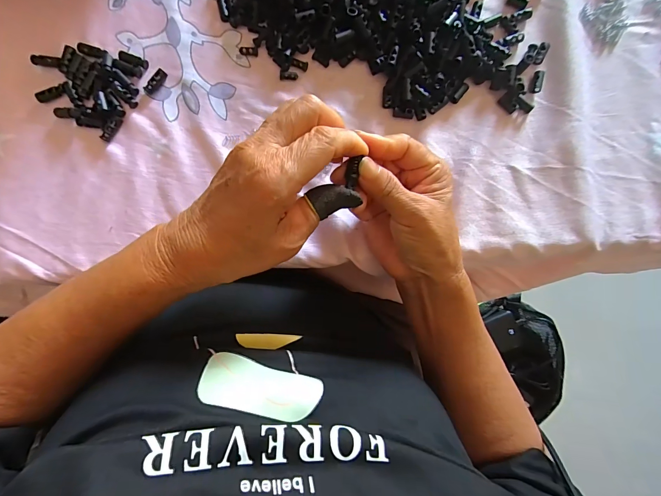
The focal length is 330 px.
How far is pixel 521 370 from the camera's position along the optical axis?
60.4 cm

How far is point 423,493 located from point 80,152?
0.37 m

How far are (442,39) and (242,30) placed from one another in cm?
18.4

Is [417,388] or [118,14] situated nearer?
[417,388]

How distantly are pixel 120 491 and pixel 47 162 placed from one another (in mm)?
284

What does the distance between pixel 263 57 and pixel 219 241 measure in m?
0.21

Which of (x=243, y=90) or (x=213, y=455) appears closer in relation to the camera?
(x=213, y=455)

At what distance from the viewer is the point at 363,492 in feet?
0.57

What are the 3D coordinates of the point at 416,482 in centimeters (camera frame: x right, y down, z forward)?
(4.8, 13.2, 18.5)

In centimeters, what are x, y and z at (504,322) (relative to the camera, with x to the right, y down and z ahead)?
(32.8, 13.9, 62.5)

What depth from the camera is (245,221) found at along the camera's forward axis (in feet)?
0.61

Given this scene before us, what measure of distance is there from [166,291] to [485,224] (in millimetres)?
268

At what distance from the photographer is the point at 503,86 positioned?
1.007 ft

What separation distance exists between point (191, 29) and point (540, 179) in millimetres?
354

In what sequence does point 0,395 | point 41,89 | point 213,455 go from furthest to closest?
1. point 41,89
2. point 0,395
3. point 213,455

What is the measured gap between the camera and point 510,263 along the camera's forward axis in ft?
1.09

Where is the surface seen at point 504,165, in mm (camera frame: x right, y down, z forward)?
(162, -77, 310)

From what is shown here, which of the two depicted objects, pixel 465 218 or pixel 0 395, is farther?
pixel 465 218

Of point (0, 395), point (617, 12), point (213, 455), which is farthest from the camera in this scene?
point (617, 12)

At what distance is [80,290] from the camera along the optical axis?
8.12 inches

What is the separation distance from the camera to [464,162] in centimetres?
30.6

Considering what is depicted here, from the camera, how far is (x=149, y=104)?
0.987 feet

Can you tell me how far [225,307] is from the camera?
272mm
